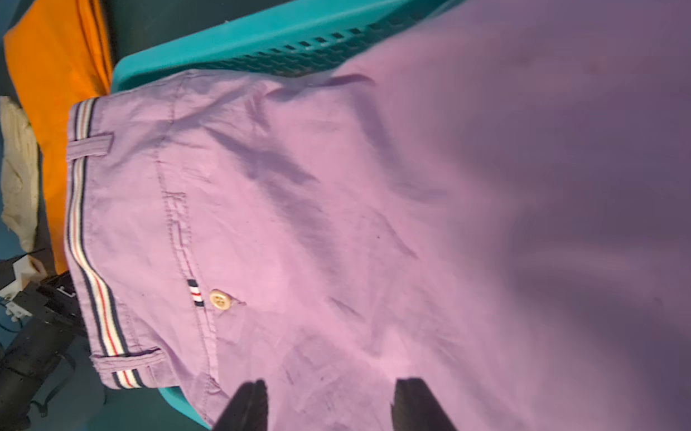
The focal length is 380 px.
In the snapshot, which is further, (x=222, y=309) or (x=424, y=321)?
(x=222, y=309)

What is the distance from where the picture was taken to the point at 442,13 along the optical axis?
0.138 metres

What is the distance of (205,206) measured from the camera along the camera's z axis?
0.197 metres

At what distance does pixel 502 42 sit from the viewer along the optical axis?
0.425ft

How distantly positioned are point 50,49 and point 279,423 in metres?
0.539

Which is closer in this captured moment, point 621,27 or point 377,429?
point 621,27

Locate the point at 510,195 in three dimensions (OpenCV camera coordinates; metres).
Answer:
(0.056, -0.007, 0.134)

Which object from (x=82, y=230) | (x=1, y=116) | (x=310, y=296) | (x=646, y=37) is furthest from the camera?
(x=1, y=116)

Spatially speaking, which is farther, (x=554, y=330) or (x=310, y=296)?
(x=310, y=296)

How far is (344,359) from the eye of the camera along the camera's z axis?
0.170 m

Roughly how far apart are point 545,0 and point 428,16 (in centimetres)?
4.6

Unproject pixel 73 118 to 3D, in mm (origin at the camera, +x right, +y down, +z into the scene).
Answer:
(-192, -64, 248)

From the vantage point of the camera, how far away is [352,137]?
6.03 inches

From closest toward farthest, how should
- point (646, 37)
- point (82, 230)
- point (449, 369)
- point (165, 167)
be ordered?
1. point (646, 37)
2. point (449, 369)
3. point (165, 167)
4. point (82, 230)

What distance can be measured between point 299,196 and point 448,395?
9.5cm

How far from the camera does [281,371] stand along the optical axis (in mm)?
196

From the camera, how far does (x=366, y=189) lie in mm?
153

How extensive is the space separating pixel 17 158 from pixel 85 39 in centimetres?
37.7

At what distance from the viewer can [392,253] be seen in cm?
15.2

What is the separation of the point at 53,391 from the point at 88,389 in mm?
56

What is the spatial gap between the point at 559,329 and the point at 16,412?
22.10 inches

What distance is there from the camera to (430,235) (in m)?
0.143

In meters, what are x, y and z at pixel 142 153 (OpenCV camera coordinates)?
(-0.118, -0.033, 0.208)
